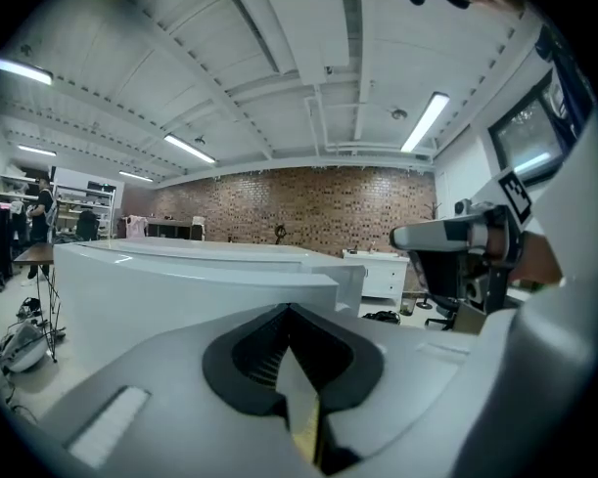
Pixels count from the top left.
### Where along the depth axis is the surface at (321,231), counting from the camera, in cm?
290.4 cm.

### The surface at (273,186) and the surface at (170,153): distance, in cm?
The distance is about 295.6 cm.

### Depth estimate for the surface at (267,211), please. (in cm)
Close to 314.4 cm.

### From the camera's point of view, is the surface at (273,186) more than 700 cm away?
nope

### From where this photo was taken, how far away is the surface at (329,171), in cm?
Estimated at 286.8 cm.

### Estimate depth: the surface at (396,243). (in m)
0.149 m, roughly.

